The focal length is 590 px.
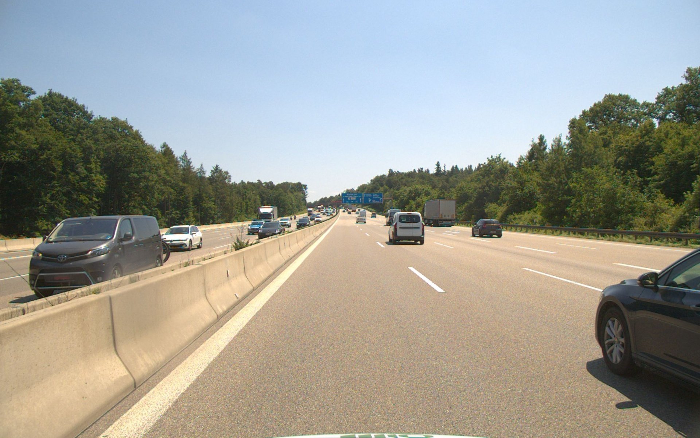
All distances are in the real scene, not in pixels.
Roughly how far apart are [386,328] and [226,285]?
128 inches

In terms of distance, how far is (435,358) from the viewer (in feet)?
21.2

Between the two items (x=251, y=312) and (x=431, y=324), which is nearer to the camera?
(x=431, y=324)

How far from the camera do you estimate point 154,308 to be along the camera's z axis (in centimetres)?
629

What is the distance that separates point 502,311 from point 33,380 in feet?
24.6

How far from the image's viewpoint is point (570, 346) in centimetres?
711

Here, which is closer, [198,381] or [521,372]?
[198,381]

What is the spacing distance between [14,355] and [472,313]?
7167 mm

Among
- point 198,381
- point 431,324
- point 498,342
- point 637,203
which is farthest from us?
point 637,203

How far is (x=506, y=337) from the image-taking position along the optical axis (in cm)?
765

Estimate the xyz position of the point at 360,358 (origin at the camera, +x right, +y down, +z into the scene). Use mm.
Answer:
(48, 1481, 6421)

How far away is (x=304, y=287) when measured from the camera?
1287 centimetres

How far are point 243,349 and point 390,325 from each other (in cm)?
247

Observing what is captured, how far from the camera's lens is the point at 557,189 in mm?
68000

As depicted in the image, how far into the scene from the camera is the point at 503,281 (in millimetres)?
14200

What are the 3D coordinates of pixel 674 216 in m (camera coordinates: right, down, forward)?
(23.87, 0.05, 44.13)

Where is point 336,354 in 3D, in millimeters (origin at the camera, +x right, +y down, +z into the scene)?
(-217, 1491, 6643)

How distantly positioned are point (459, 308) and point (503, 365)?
394cm

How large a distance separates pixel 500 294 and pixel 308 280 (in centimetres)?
472

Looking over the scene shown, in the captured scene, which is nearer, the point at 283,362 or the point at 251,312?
the point at 283,362

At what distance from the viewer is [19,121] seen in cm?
7784

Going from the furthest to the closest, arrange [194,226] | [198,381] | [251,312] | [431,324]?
[194,226], [251,312], [431,324], [198,381]

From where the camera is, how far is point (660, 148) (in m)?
73.1
